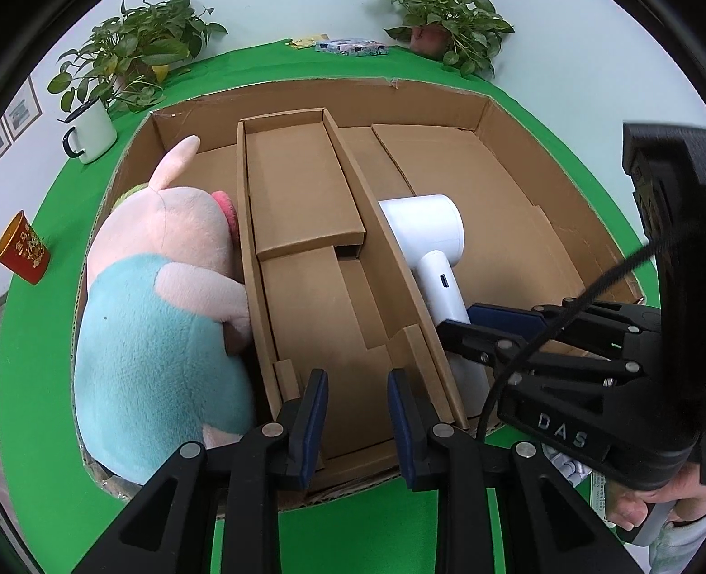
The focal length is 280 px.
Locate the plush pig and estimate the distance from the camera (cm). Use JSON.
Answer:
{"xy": [162, 299], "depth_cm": 9.8}

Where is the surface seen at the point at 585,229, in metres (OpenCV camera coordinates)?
(0.294, -0.079, 0.255)

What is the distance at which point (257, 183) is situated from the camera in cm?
20.4

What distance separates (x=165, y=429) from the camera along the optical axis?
0.256 feet

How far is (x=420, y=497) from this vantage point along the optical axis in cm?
15.4

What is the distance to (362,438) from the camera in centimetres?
14.3

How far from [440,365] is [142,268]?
0.159 meters

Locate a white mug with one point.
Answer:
(89,134)

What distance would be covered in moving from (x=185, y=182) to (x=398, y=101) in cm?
31.4

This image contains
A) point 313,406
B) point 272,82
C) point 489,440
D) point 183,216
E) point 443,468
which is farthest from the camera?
point 272,82

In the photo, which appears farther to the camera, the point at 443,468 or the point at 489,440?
the point at 489,440

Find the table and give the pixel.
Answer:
[35, 353]

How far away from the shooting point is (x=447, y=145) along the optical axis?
0.368m

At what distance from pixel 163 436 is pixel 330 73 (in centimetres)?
74.7

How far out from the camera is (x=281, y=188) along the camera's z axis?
8.07 inches

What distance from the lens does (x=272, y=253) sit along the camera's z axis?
0.606 ft

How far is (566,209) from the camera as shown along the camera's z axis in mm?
278

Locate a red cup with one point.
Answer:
(24,247)

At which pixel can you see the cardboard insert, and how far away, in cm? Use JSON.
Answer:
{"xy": [306, 208], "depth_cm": 20.1}

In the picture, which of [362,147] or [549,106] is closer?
[362,147]

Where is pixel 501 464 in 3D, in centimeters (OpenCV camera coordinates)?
(4.3, 5.0, 5.9)

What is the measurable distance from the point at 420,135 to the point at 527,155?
165mm
